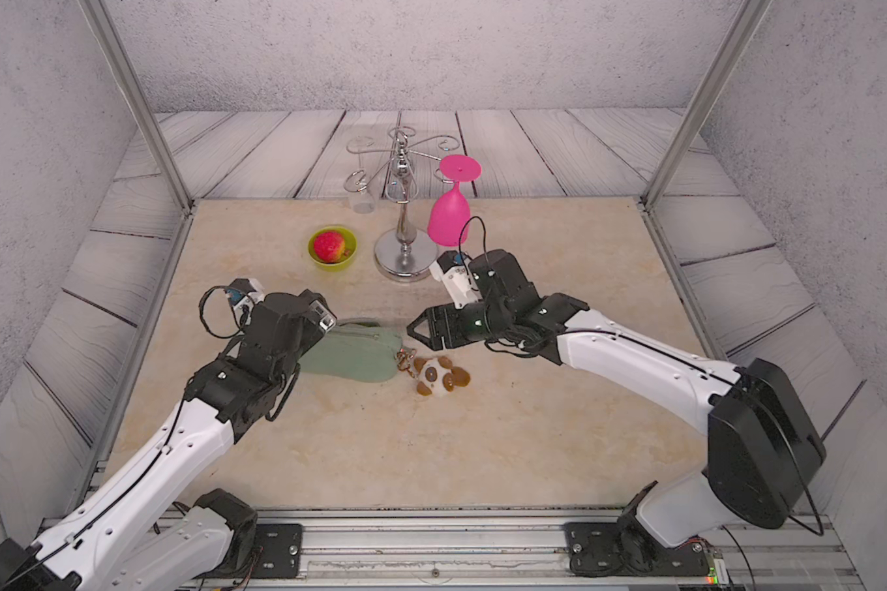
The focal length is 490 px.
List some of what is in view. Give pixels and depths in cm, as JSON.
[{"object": "clear hanging glass", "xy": [362, 196], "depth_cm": 106.3}, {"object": "red apple", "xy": [328, 245], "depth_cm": 106.8}, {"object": "silver glass holder stand", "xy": [405, 254], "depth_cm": 111.3}, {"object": "aluminium mounting rail", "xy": [458, 558], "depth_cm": 74.8}, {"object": "green bowl", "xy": [350, 242], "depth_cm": 109.9}]
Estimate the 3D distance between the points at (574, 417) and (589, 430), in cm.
3.2
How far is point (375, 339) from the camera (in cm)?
84.4
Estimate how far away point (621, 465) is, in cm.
83.4
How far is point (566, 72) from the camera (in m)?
1.009
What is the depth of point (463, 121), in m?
1.093
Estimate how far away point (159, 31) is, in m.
0.943
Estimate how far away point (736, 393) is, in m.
0.473
